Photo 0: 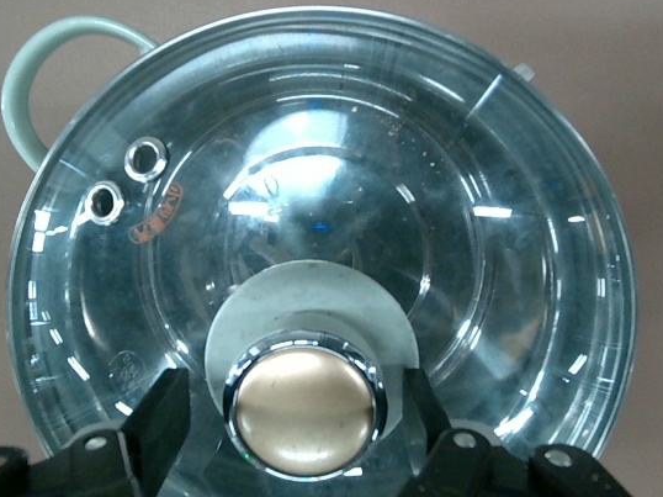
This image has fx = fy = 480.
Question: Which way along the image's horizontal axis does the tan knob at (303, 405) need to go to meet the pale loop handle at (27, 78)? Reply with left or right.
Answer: left

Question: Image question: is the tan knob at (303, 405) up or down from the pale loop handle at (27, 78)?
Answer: down

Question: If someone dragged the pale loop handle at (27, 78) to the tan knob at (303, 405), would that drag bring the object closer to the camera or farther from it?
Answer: closer

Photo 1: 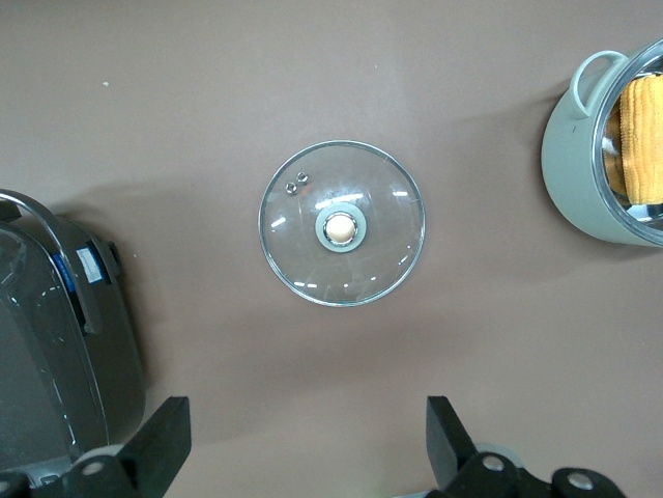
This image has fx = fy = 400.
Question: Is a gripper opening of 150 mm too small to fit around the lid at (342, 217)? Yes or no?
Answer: yes

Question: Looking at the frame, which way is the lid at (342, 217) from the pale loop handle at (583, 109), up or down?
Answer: down

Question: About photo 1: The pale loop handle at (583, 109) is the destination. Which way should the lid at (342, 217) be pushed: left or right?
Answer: right

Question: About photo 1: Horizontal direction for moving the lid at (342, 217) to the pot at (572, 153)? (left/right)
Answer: right

